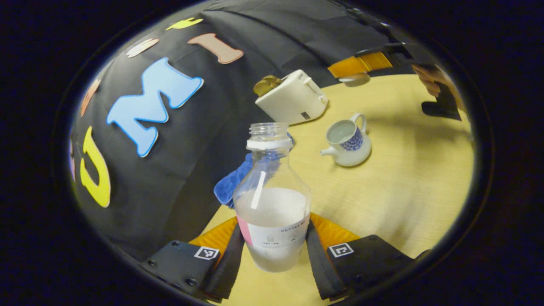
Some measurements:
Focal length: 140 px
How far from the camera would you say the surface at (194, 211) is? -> About 48.6 centimetres
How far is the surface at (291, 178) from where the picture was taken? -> About 9.7 centimetres
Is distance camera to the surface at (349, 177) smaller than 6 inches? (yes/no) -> No
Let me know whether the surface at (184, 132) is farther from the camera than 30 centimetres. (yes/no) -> Yes
